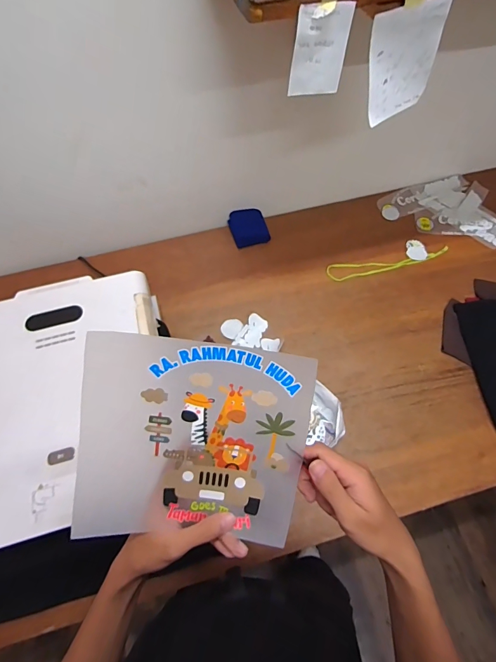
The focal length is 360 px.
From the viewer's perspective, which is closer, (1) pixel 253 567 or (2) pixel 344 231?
(1) pixel 253 567

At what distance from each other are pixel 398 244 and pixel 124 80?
861 mm

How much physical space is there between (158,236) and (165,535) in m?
0.931

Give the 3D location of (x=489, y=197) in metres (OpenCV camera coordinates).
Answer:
(0.813, -0.450, 1.216)

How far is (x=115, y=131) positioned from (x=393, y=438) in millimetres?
982

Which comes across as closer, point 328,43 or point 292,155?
point 328,43

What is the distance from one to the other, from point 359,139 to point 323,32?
0.671m

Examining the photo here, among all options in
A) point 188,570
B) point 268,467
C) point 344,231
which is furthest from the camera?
point 344,231

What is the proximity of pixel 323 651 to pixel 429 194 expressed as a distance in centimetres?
127.2

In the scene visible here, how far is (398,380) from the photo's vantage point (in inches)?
35.52

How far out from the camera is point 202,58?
841 millimetres

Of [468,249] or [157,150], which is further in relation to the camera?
[468,249]

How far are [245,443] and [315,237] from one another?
91.3 cm

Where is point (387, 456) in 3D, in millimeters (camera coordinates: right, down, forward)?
(317, 284, 818)

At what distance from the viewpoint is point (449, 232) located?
1137 millimetres

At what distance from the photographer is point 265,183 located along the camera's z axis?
1106mm

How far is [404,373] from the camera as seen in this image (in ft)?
2.987

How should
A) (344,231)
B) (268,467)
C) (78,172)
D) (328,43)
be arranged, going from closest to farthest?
(268,467) → (328,43) → (78,172) → (344,231)

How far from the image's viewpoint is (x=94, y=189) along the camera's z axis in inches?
36.49

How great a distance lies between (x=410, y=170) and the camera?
4.052ft

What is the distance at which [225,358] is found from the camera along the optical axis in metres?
0.328

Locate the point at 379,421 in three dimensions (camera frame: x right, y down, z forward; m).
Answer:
(0.314, 0.215, 0.860)

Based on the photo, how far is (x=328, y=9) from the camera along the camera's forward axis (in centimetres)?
46.7
